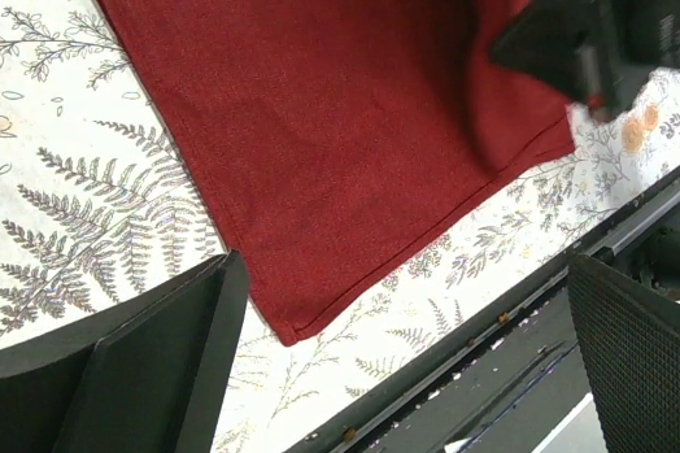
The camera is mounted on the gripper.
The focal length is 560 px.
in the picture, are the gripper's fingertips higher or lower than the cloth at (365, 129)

lower

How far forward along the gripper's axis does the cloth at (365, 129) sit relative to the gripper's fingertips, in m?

0.193

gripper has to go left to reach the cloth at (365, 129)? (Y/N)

Y

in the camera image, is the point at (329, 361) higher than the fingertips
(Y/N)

N

